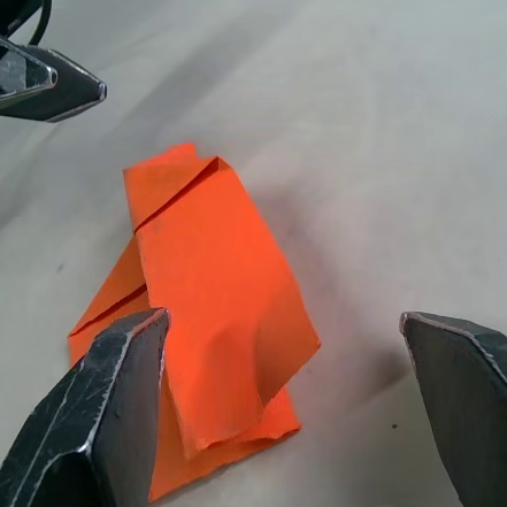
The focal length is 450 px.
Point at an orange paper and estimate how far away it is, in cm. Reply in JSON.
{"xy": [202, 258], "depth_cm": 13.1}
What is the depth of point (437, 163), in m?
0.13
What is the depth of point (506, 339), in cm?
7.7
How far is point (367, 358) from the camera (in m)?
0.12
